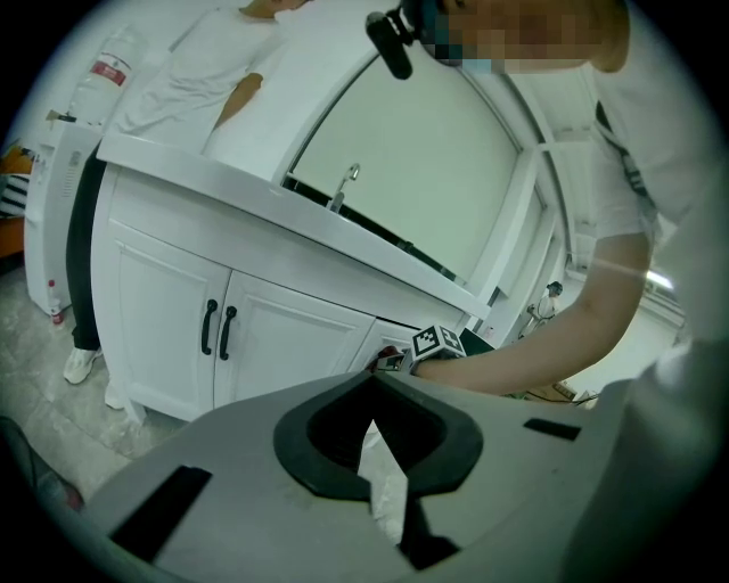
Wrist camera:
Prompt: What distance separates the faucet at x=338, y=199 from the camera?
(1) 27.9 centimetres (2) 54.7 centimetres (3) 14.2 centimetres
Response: (2)

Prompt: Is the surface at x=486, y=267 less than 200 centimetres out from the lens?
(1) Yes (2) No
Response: (1)

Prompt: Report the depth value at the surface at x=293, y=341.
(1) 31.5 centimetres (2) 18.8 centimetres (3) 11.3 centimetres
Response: (1)

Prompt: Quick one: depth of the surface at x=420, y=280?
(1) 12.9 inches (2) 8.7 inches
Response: (1)

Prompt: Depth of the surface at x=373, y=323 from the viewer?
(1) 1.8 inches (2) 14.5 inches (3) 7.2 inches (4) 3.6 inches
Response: (2)

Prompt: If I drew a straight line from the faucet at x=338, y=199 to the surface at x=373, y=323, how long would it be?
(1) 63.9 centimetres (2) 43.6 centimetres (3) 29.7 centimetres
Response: (2)

